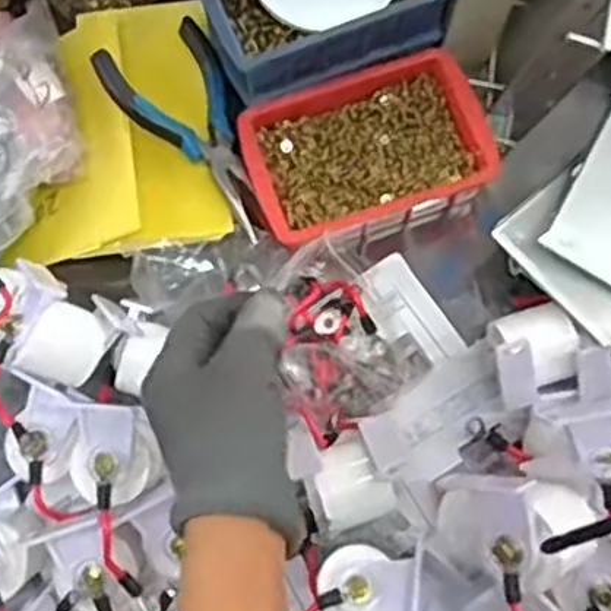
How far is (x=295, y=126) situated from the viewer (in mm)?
598

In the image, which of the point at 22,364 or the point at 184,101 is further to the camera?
the point at 184,101

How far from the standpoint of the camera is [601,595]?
1.655 ft

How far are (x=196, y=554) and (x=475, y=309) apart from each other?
0.283 metres

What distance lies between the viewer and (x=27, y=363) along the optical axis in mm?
526

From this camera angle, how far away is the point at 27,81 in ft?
1.821

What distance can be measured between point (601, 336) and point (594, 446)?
63 millimetres

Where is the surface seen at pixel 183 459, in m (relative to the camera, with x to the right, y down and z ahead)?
(-0.056, 0.068, 0.416)

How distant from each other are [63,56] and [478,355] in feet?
1.097

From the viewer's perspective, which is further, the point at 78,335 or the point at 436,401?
the point at 436,401

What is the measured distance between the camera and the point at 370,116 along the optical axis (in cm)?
60.1

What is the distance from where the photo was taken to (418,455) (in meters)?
0.581

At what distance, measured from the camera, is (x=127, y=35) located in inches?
23.70

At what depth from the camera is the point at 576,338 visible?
1.795 feet

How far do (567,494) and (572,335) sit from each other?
0.341 ft

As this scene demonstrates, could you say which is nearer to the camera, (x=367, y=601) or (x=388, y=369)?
(x=367, y=601)

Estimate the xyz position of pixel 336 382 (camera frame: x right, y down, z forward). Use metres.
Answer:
(0.018, 0.045, 0.567)

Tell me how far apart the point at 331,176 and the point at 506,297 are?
136 millimetres

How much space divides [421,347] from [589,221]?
130mm

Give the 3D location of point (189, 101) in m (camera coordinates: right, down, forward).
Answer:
(-0.078, -0.137, 0.594)

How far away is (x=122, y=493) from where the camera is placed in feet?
1.656
